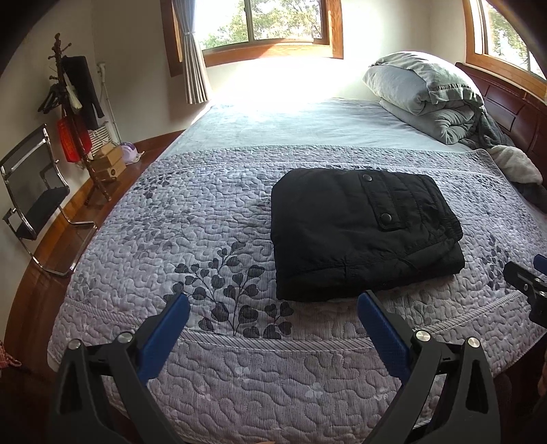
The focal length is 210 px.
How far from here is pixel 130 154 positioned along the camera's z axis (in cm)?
186.8

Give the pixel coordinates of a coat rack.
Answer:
[66,103]

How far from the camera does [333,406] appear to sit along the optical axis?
0.175 metres

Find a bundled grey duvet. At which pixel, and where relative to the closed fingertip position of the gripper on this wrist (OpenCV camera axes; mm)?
(427, 92), offset (739, -702, 490)

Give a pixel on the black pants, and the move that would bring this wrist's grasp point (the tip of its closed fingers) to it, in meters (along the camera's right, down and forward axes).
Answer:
(362, 232), offset (0.124, -0.034, 0.139)

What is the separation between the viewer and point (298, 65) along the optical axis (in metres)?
1.437

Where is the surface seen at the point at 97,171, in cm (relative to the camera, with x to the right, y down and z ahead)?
(-180.8, -62.6, 153.6)

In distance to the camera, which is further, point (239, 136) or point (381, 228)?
point (239, 136)

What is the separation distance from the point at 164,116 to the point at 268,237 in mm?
2237

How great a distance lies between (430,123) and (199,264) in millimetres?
1144

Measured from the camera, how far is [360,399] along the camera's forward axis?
175mm

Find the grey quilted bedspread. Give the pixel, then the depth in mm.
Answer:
(205,222), 401 mm

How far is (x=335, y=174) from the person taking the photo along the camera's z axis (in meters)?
0.341

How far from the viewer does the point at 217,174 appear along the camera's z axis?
1.786ft

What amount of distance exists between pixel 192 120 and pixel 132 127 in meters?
0.825

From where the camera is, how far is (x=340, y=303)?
26.8 cm

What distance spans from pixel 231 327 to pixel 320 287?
0.431ft

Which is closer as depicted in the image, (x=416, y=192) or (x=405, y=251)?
(x=405, y=251)

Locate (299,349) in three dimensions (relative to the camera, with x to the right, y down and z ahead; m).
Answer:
(0.033, 0.148, 0.235)

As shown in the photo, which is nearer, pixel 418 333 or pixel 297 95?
pixel 418 333

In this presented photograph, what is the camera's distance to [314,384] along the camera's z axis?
7.87 inches
